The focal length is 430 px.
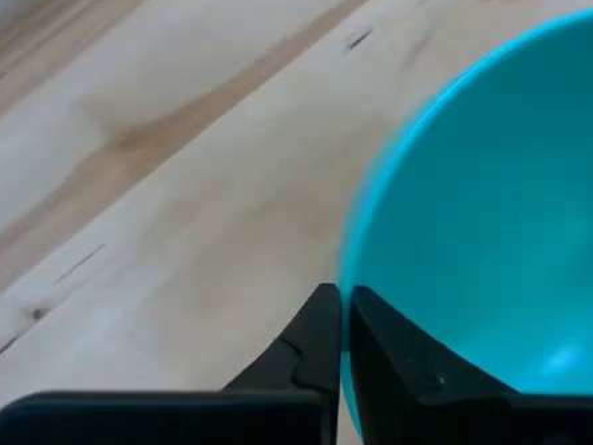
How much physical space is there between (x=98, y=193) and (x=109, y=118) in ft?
0.113

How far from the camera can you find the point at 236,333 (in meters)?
0.220

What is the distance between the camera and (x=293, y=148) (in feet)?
0.699

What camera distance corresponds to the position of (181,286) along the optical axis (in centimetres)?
21.2

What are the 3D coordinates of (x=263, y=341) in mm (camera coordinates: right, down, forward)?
(-17, 61, 222)

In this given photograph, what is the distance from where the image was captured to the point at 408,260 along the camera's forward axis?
124 millimetres

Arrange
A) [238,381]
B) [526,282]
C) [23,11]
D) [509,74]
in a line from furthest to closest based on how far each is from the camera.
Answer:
[23,11] > [526,282] > [509,74] > [238,381]

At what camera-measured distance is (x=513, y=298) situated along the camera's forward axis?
144 millimetres

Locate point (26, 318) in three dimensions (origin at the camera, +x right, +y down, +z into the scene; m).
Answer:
(-0.126, 0.045, 0.203)

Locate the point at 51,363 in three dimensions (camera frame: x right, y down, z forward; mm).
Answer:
(-117, 67, 207)

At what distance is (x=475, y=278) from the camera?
13.8 cm

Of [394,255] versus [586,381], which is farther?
[586,381]

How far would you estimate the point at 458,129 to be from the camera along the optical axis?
11.5 cm

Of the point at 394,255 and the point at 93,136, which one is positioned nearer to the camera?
the point at 394,255

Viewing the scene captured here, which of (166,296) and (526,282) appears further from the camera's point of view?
(166,296)

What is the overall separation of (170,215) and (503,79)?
0.501 ft

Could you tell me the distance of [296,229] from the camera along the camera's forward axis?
0.218 metres

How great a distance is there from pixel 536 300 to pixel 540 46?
8.4 centimetres

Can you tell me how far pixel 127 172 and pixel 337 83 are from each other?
0.355 ft

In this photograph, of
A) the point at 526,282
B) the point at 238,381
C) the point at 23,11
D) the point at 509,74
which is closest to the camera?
the point at 238,381

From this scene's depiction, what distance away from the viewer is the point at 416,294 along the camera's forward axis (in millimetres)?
128

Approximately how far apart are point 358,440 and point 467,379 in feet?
0.664

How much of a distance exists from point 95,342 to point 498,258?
0.600 ft
